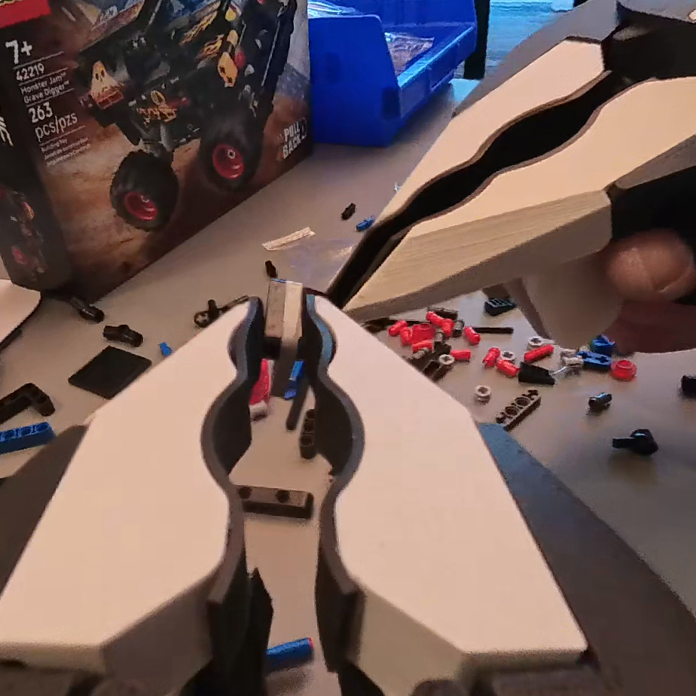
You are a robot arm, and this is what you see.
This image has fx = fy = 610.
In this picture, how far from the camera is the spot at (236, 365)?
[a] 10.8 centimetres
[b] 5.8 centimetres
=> [a] 10.8 centimetres
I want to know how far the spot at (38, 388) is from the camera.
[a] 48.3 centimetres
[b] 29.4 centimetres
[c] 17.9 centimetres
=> [b] 29.4 centimetres
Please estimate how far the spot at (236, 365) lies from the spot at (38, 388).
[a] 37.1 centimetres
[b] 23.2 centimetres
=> [b] 23.2 centimetres
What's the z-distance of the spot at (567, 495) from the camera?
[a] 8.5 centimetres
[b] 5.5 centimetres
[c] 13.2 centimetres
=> [a] 8.5 centimetres
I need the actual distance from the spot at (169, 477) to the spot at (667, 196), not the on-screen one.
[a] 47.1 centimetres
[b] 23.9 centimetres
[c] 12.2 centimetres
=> [c] 12.2 centimetres
